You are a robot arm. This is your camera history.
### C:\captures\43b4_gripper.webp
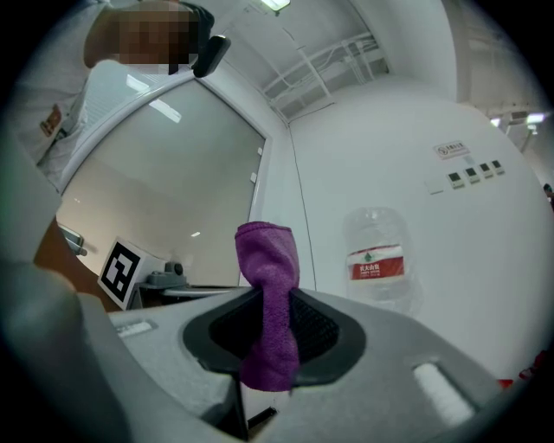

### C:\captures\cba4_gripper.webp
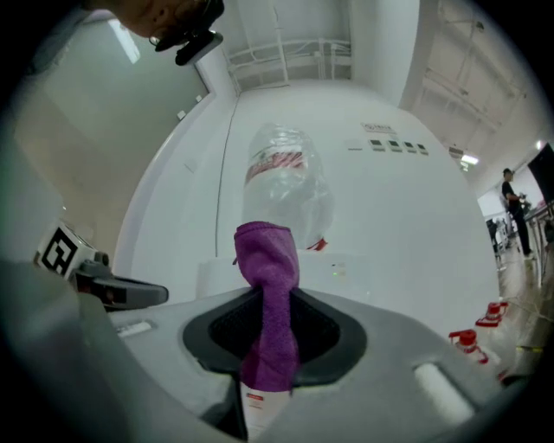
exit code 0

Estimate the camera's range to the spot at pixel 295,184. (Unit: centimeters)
The spot at pixel 295,184 sits about 25.8 centimetres away.

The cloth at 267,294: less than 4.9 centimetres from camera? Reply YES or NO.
NO.

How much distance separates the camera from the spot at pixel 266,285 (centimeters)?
Somewhere near 9.6 centimetres.

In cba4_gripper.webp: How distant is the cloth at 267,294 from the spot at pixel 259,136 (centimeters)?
roughly 48.6 centimetres

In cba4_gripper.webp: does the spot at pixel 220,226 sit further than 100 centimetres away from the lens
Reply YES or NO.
NO.

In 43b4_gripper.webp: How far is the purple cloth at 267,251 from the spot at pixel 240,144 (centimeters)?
About 108.0 centimetres.

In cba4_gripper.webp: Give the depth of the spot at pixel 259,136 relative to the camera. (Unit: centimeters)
It's about 41.4 centimetres away.

